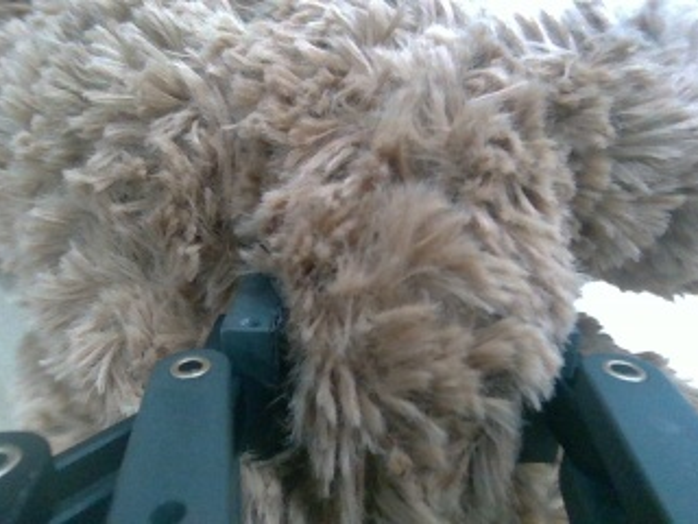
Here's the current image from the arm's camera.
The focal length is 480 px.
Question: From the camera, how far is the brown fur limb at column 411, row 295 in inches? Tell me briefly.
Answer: It's about 2.9 inches away.

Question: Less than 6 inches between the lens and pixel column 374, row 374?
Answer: Yes

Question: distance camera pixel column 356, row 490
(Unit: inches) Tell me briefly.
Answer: Approximately 2.9 inches.

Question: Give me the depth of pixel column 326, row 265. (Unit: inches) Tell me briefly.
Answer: The camera is 3.0 inches from pixel column 326, row 265.

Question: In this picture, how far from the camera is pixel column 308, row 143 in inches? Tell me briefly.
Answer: I'd estimate 3.1 inches.

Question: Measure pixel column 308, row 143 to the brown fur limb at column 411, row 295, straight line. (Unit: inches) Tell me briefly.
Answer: approx 1.2 inches

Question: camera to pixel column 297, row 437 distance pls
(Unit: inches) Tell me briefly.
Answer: Its depth is about 2.9 inches.

